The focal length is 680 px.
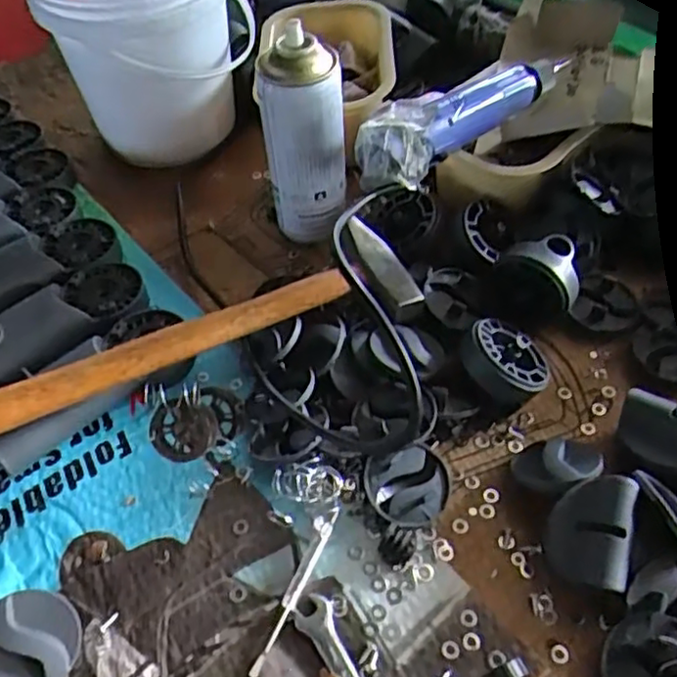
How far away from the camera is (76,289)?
55.4 cm

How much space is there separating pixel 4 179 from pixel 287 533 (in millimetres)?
448

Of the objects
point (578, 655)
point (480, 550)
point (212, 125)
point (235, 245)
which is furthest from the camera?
point (212, 125)

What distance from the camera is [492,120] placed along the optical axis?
568 mm

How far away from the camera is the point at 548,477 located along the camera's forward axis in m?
0.425

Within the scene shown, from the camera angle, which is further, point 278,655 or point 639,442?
point 639,442

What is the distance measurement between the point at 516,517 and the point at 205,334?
24.3 cm

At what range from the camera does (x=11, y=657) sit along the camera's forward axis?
0.380 m

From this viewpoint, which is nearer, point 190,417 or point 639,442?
point 639,442

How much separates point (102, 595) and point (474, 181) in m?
0.428

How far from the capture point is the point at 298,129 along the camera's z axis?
520 millimetres

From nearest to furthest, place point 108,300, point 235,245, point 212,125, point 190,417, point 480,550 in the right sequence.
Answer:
point 480,550, point 190,417, point 108,300, point 235,245, point 212,125

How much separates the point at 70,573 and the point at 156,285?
0.830 feet

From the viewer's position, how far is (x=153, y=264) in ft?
1.994

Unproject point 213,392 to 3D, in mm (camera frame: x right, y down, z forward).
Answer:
(-95, 41, 515)

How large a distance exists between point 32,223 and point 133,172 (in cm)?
14.7

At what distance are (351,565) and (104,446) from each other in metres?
0.197

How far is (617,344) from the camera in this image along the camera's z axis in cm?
52.2

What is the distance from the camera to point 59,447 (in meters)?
0.481

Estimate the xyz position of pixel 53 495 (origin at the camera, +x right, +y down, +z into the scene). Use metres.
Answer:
(-0.196, 0.108, 0.467)

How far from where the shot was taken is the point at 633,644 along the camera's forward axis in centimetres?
37.3

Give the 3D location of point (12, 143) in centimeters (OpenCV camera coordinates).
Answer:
(-33.5, -20.0, 69.6)

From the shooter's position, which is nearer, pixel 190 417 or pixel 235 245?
pixel 190 417
